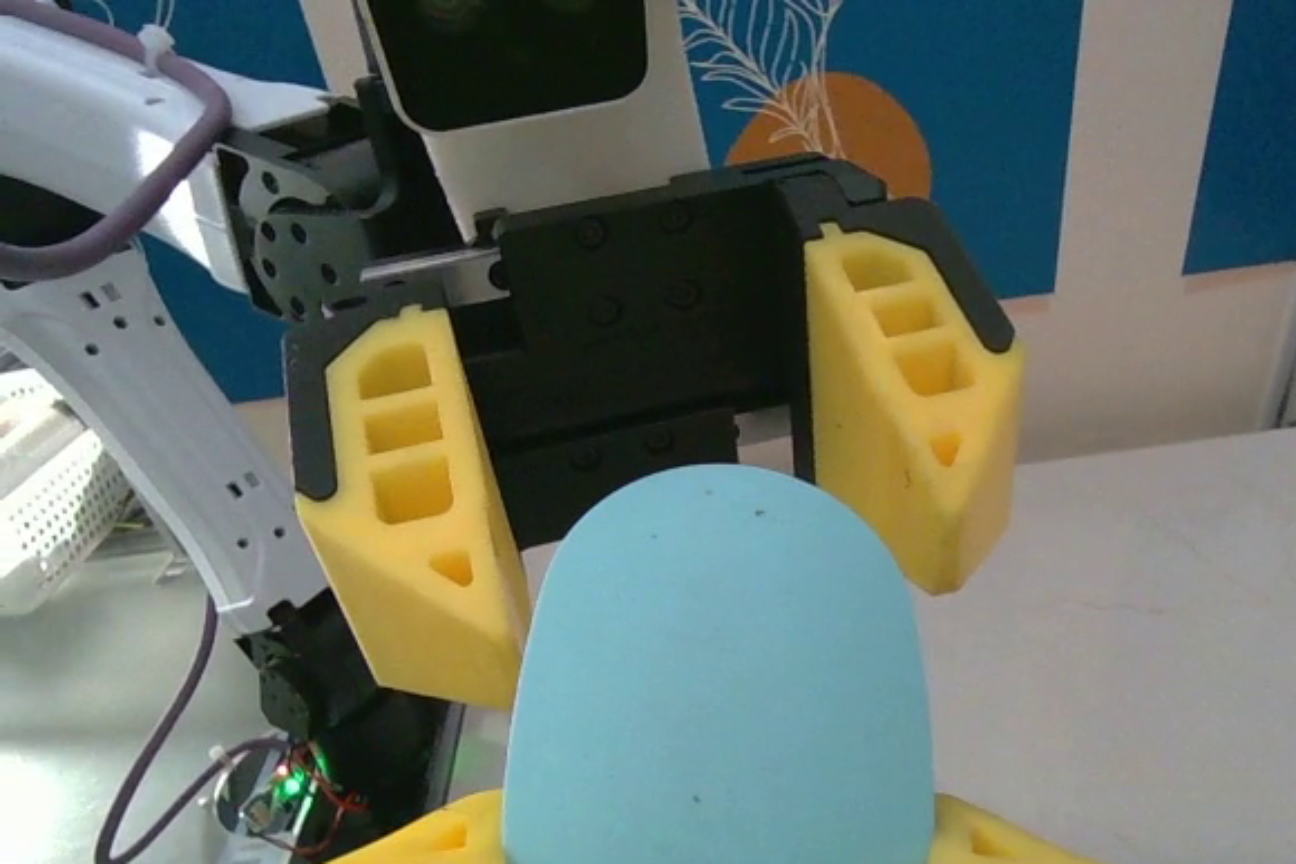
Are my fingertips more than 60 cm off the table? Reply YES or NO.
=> NO
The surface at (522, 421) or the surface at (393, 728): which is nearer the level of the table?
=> surface at (393, 728)
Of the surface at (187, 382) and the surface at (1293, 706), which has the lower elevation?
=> surface at (1293, 706)
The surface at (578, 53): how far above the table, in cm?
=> 40.4
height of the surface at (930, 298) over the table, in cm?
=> 36.5
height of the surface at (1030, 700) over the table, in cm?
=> 0.0
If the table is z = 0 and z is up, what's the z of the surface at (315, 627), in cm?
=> 14.1
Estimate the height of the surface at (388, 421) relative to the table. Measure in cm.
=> 36.4
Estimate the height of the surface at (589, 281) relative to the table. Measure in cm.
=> 36.5
